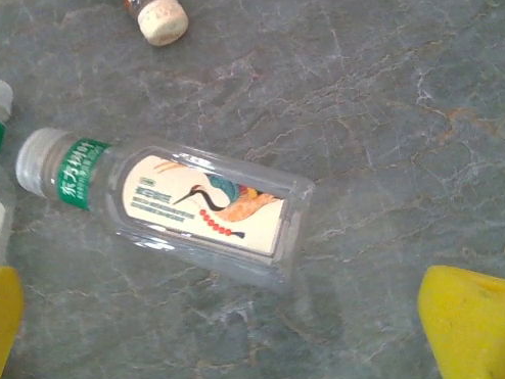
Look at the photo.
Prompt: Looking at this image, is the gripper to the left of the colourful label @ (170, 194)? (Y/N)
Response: N

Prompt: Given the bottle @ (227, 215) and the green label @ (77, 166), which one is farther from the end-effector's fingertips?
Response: the green label

